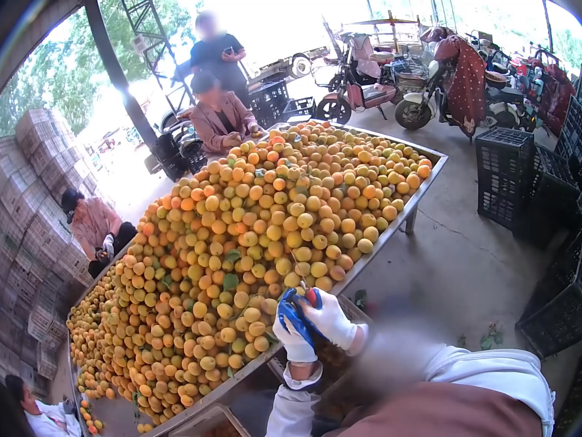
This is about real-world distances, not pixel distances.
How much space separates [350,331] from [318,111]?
214.2 centimetres

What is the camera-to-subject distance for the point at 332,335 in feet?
1.227

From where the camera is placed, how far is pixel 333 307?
39.8 centimetres

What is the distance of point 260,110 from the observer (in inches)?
96.58

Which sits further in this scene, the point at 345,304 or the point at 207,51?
the point at 207,51

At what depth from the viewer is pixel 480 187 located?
2.982 feet

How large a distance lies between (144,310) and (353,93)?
2.286 metres

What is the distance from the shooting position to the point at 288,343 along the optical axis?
1.234 ft

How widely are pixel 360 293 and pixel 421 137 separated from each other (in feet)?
5.271

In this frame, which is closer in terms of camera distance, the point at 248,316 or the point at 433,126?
the point at 248,316

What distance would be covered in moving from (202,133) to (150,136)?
1809 mm

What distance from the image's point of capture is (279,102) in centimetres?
246.1

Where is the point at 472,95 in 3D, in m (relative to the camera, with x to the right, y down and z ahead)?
(1.196, -0.841, 0.940)

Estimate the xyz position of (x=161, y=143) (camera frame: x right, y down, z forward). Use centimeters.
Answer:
(-169.5, -97.4, 244.4)

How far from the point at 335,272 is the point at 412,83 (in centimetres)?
162.5

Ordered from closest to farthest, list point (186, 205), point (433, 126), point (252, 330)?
point (252, 330) → point (186, 205) → point (433, 126)

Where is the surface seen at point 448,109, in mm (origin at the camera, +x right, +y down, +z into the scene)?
(1255, -891, 1302)

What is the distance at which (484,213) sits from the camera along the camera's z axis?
94.4cm

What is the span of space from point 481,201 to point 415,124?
108.8cm

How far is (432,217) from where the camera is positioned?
44.41 inches

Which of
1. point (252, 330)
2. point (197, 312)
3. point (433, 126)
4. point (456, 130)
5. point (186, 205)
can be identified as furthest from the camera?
point (433, 126)

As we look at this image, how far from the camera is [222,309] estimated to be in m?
0.563
